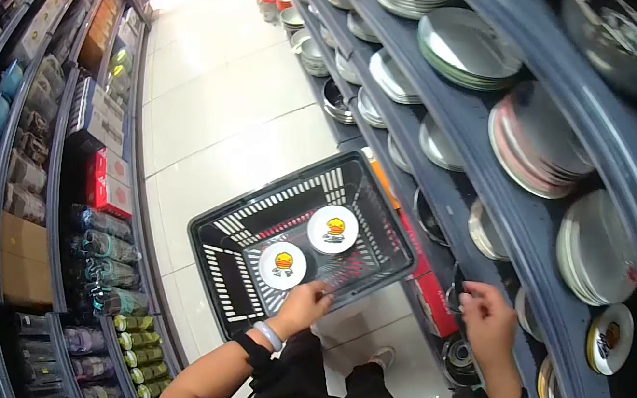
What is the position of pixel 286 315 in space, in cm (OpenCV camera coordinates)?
(-5.4, 18.4, 44.5)

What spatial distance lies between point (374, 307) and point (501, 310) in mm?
988

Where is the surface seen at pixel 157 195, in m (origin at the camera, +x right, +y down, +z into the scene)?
(-0.964, -0.016, 1.586)

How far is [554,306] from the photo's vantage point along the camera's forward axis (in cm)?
33.9

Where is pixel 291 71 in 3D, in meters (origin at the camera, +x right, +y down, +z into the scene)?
(-0.240, -1.034, 2.265)

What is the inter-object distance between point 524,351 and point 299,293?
57.2cm

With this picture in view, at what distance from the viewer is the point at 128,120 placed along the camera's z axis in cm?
156.4

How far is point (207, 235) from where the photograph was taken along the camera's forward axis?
1.070 metres

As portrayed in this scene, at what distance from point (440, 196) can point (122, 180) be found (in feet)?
4.935

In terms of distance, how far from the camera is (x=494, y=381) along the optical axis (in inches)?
10.46

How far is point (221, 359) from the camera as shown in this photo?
1.135 feet

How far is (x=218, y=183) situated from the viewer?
226.4 centimetres

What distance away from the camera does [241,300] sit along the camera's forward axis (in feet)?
2.397

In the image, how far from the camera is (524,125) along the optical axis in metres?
0.334

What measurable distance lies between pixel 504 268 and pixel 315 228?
19.08 inches

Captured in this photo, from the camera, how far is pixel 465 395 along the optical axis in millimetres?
297
